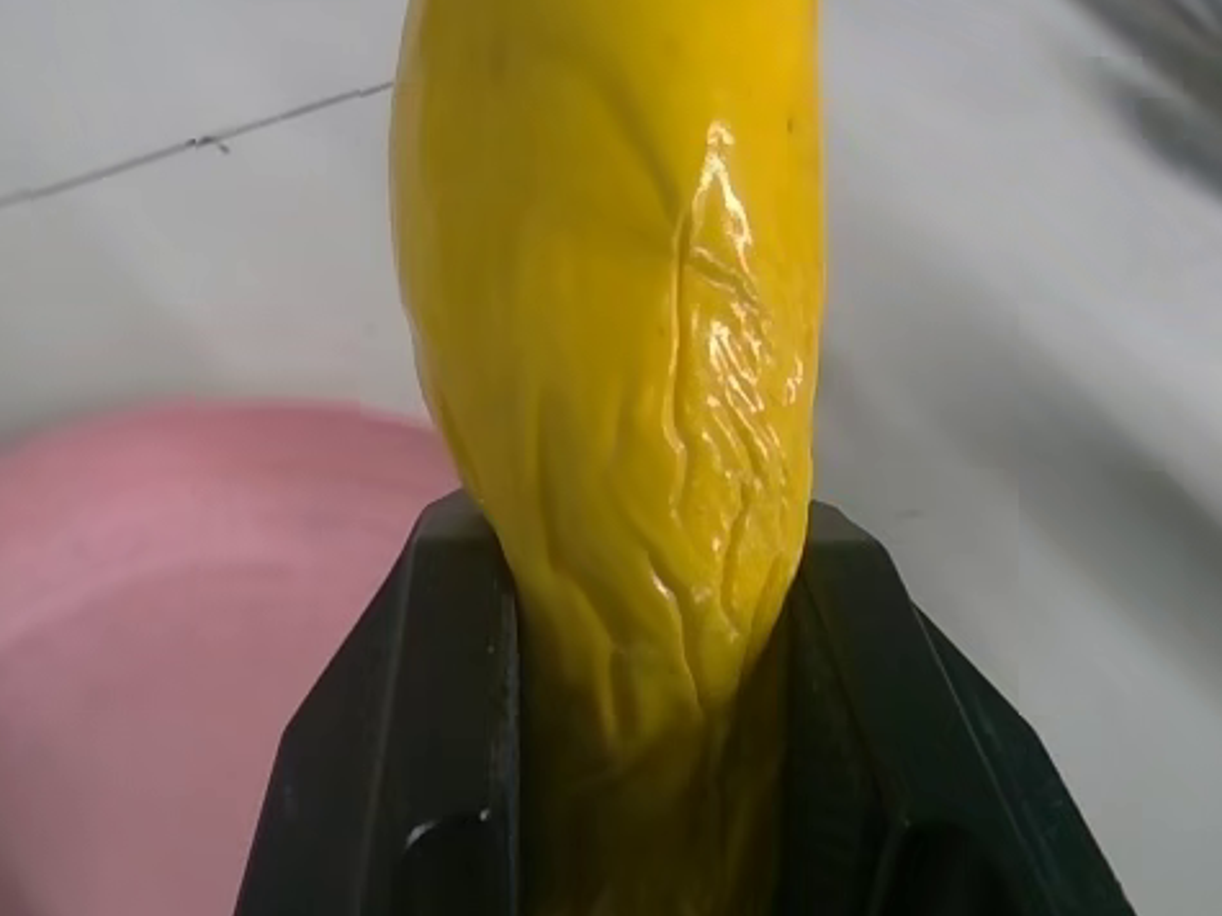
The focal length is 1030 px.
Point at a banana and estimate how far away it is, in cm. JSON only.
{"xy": [618, 325], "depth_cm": 6.5}
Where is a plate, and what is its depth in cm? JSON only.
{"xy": [11, 685], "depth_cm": 17.1}
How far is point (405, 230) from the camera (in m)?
0.07
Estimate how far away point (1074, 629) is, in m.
0.28
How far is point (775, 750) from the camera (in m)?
0.07
